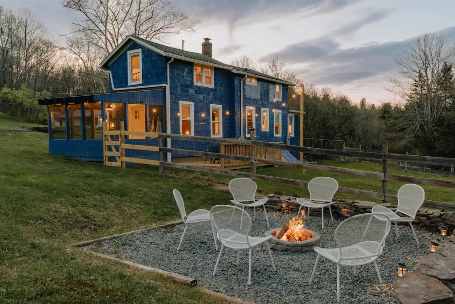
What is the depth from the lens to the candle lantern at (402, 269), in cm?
415.2
